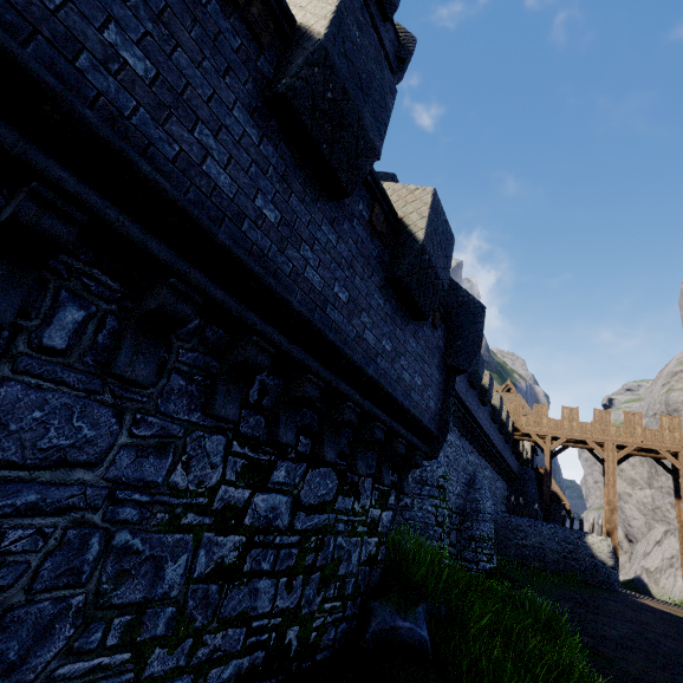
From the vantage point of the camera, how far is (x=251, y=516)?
416 cm

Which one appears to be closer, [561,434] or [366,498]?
[366,498]

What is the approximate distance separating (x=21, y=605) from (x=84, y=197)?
2674mm

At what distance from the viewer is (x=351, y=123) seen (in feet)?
13.5

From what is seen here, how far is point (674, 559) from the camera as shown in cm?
4639

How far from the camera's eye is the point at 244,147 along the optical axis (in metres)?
3.40

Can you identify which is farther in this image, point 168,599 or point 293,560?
point 293,560

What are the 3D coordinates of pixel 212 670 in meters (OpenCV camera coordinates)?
(-1.28, 3.26, 3.73)

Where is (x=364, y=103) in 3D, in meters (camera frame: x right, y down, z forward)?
(0.25, -2.65, 4.21)

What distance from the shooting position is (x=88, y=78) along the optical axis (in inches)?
91.2

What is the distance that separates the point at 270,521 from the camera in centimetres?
442

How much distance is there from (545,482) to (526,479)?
9.00 meters

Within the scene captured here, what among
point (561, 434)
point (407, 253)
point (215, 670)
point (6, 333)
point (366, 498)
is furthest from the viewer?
point (561, 434)

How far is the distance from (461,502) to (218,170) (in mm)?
23007

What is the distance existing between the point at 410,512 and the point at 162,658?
1220 centimetres

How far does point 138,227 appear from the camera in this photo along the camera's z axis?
267 cm

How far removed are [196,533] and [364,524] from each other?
3.52 meters

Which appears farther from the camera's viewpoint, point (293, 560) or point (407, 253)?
point (407, 253)

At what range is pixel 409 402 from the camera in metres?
6.73

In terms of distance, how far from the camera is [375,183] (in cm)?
569

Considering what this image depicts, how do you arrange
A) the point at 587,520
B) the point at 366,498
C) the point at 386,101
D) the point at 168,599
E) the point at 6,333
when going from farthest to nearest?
1. the point at 587,520
2. the point at 366,498
3. the point at 386,101
4. the point at 168,599
5. the point at 6,333

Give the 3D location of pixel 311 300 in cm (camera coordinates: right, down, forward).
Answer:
(-34, -46, 427)

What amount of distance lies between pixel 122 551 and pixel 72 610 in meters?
0.44
